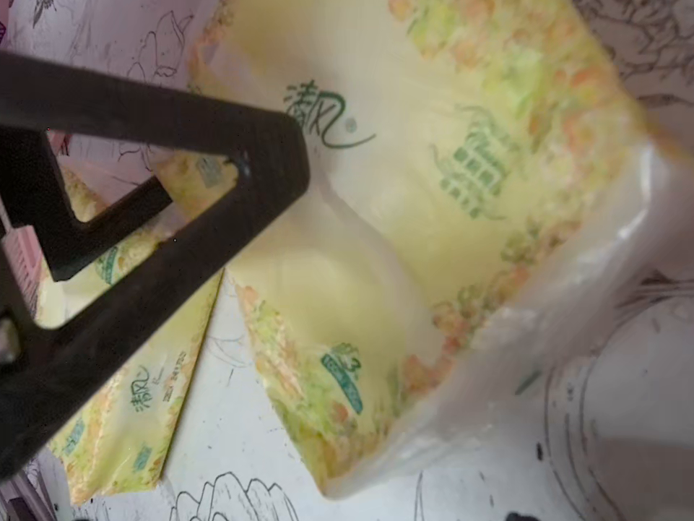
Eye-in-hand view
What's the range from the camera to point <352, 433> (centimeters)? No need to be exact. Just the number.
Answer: 11
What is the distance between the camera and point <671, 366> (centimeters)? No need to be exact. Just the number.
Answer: 10
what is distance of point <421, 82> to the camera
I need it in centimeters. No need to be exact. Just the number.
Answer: 10
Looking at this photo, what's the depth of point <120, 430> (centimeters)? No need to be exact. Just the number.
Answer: 19
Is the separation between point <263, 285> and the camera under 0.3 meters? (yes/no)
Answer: yes
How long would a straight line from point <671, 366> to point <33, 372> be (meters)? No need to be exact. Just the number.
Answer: 0.12
